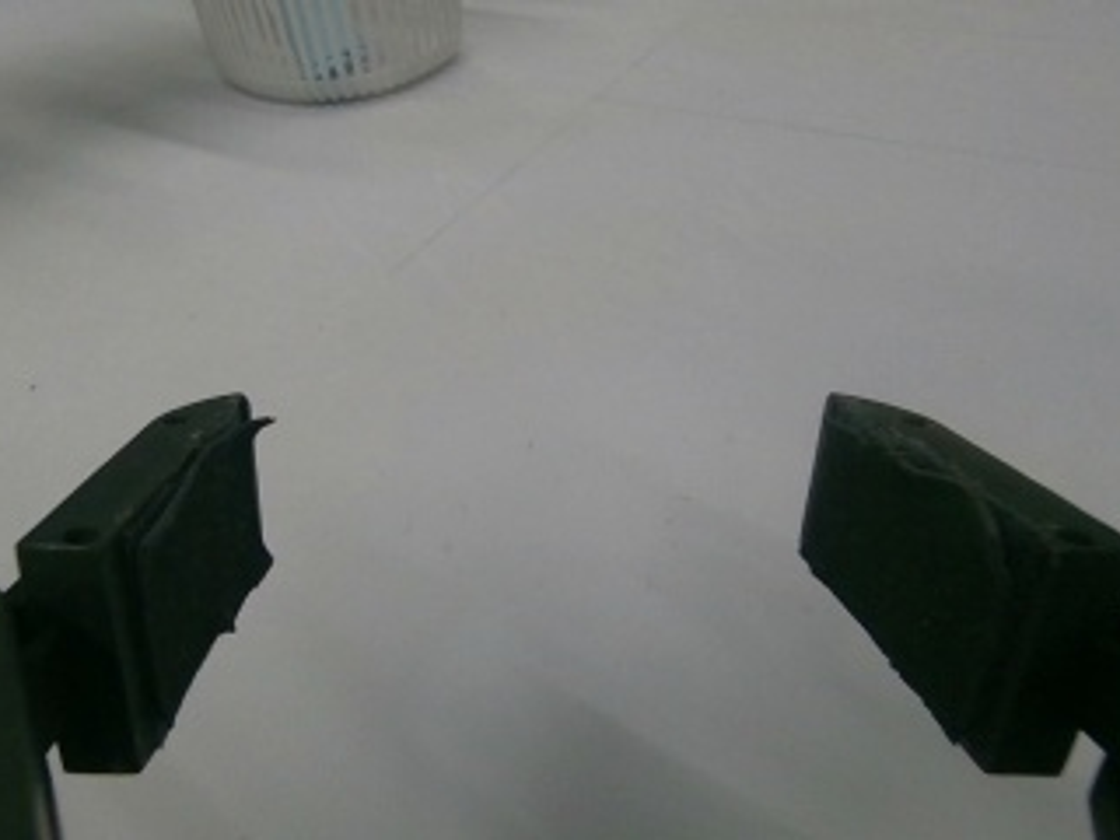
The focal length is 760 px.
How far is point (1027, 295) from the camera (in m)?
0.19
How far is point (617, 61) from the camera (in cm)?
32.7
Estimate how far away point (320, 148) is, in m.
0.30
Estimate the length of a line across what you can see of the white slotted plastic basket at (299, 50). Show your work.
Real span ≈ 11.1 cm
Opposite edges: (211, 50), (456, 50)
Span in pixels = 456 - 211 = 245 px
